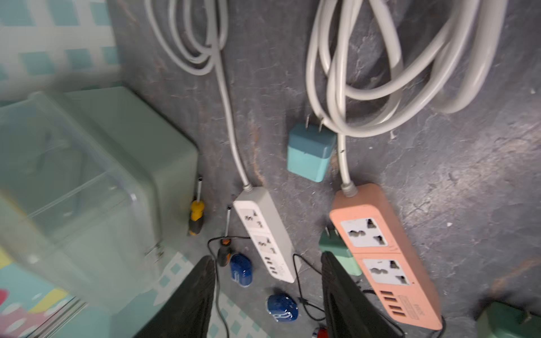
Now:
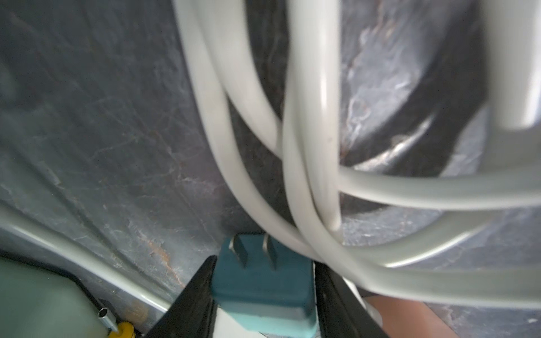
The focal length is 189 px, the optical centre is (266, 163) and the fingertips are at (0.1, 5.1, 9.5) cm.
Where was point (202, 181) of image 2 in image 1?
[293, 90]
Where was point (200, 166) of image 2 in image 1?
[296, 82]
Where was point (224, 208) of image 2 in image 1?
[298, 106]
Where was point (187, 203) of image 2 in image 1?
[282, 101]
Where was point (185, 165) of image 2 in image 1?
[290, 80]
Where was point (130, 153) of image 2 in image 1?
[270, 72]
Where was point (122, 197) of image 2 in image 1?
[254, 94]
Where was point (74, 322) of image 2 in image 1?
[185, 176]
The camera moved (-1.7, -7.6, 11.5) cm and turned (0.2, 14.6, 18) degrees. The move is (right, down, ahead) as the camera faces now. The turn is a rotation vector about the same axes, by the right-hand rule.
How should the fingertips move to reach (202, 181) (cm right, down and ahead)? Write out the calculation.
In image 1: (293, 90)
Lens distortion: small, but non-square pixels can throw off triangulation
Depth by eye ≈ 8.2 cm
Right of the camera = (x − centre x) × depth / focal length = (202 − 266) × 8.2 / 189 = -2.8 cm
Down from the camera = (y − centre y) × depth / focal length = (181 − 163) × 8.2 / 189 = 0.8 cm
Offset = (right, down, depth) − fingertips = (-2.8, 0.8, 8.2) − (0.1, 5.1, 9.5) = (-2.9, -4.3, -1.3) cm
Is that point where the fingertips would close? no
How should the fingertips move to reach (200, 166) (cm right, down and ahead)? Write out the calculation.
In image 1: (296, 82)
Lens distortion: small, but non-square pixels can throw off triangulation
Depth by eye ≈ 7.7 cm
Right of the camera = (x − centre x) × depth / focal length = (200 − 266) × 7.7 / 189 = -2.7 cm
Down from the camera = (y − centre y) × depth / focal length = (166 − 163) × 7.7 / 189 = 0.1 cm
Offset = (right, down, depth) − fingertips = (-2.7, 0.1, 7.7) − (0.1, 5.1, 9.5) = (-2.8, -5.0, -1.8) cm
Is that point where the fingertips would close? no
